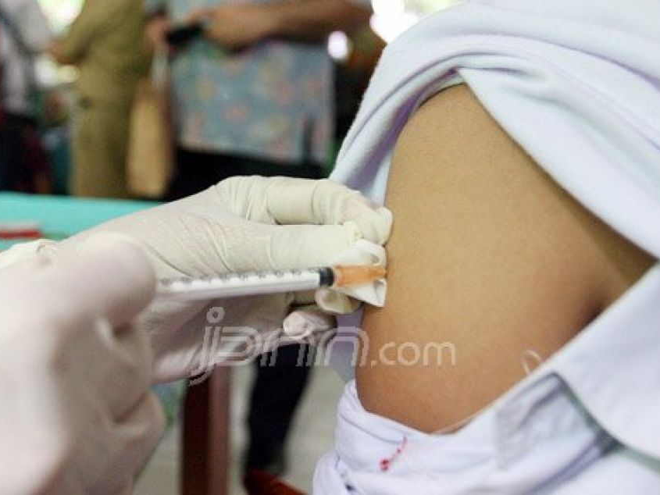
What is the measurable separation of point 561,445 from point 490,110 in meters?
0.26

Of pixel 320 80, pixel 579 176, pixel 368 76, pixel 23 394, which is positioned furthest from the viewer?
pixel 368 76

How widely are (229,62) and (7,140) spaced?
164 centimetres

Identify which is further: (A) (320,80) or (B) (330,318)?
(A) (320,80)

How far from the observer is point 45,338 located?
1.55 feet

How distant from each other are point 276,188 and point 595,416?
38 cm

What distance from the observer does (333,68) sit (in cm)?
220

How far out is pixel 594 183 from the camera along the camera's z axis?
67 centimetres

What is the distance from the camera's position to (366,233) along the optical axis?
0.78 m

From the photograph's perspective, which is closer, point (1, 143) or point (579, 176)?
point (579, 176)

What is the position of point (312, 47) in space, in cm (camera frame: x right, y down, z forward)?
(-3, -37, 175)

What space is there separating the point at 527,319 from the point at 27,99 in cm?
279

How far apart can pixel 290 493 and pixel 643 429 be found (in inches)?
15.6

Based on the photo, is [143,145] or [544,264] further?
[143,145]

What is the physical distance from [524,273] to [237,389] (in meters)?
2.12

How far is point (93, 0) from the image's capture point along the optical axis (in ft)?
7.78

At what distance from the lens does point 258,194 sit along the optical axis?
912 mm

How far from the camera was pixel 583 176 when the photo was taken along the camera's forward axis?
674 mm

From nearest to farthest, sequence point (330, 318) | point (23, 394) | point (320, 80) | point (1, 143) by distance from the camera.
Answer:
1. point (23, 394)
2. point (330, 318)
3. point (320, 80)
4. point (1, 143)

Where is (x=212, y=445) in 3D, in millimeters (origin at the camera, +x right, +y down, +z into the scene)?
(-164, 276, 1327)

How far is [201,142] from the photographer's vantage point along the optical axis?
1.82 metres

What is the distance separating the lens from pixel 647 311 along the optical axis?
2.17 ft

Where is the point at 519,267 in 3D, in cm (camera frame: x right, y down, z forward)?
(14, 1, 70)
